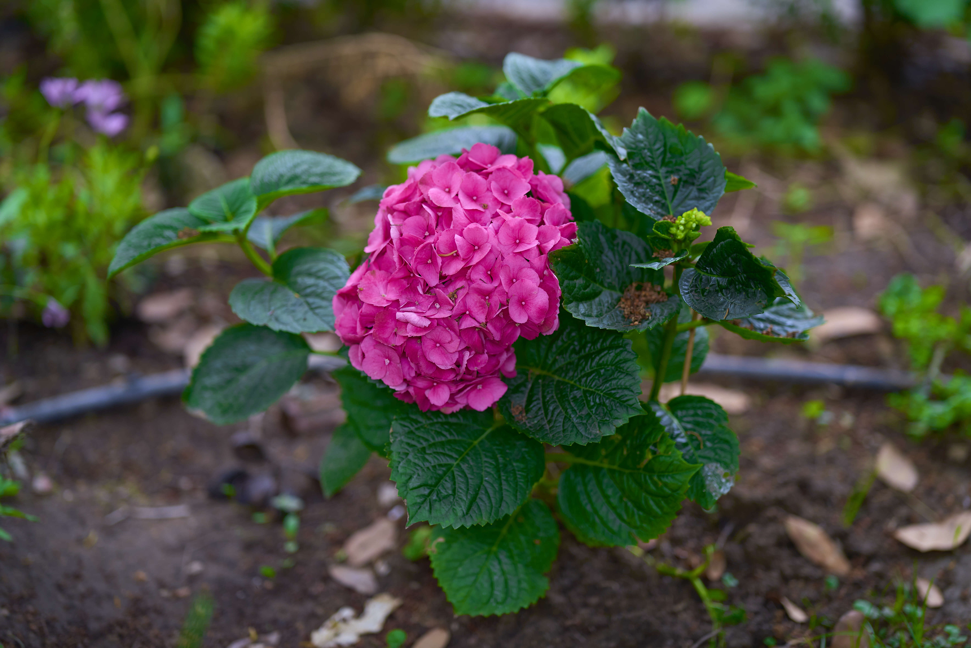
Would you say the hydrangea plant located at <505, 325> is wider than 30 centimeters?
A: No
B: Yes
B
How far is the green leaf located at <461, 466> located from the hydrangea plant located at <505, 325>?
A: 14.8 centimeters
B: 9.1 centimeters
B
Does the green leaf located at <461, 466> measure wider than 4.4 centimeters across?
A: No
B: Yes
B
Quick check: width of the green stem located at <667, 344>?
0.6 centimeters
